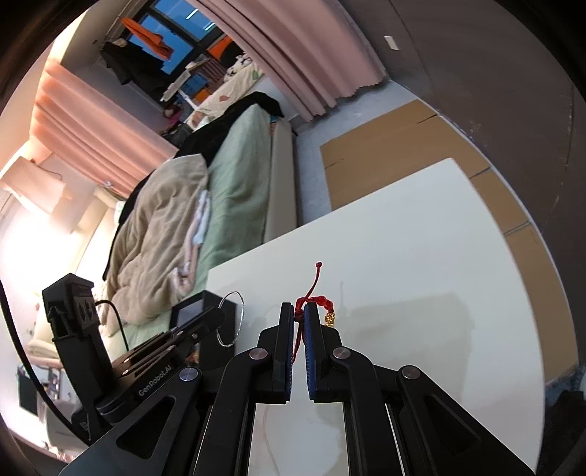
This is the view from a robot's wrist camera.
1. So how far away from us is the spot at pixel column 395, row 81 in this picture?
In camera coordinates, the spot at pixel column 395, row 81 has a depth of 1.121 metres.
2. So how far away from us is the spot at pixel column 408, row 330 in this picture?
In camera coordinates, the spot at pixel column 408, row 330 has a depth of 0.168 metres.
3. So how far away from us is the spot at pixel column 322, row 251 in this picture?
In camera coordinates, the spot at pixel column 322, row 251 has a depth of 0.270 metres.
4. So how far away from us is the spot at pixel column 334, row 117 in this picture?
In camera coordinates, the spot at pixel column 334, row 117 has a depth of 1.332 metres.
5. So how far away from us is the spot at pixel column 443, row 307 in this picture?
In camera coordinates, the spot at pixel column 443, row 307 has a depth of 0.156 metres.
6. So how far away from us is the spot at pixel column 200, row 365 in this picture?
In camera coordinates, the spot at pixel column 200, row 365 has a depth of 0.224 metres.
